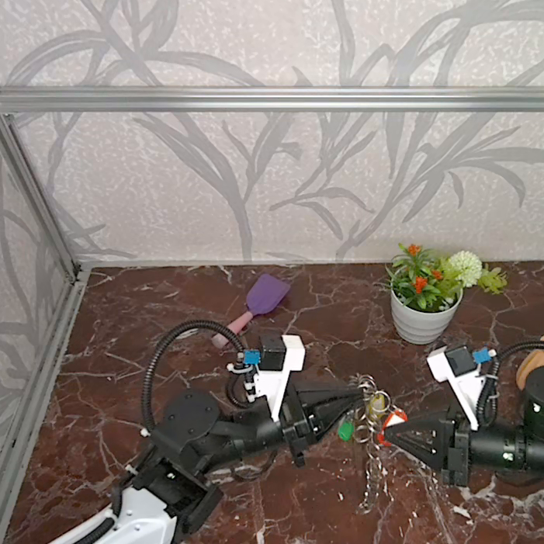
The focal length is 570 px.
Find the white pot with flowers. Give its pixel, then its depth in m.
(425, 292), 0.992 m
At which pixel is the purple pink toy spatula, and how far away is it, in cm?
(266, 292), 117.5 cm
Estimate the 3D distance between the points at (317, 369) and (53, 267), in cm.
62.3
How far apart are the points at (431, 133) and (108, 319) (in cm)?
72.1
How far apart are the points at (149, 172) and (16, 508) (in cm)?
62.6
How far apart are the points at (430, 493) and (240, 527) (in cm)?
30.2
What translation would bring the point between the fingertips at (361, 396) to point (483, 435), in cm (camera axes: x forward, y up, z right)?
-6.0, -3.4, 12.6
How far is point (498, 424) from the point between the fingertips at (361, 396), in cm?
15.6
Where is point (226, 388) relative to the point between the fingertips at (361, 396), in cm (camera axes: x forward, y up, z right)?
-3.3, 1.3, -15.3
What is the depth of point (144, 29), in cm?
89.3
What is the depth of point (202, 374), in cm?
105.3
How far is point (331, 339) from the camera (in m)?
1.109
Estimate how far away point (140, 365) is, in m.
1.070
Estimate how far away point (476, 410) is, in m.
0.604
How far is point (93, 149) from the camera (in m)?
1.051
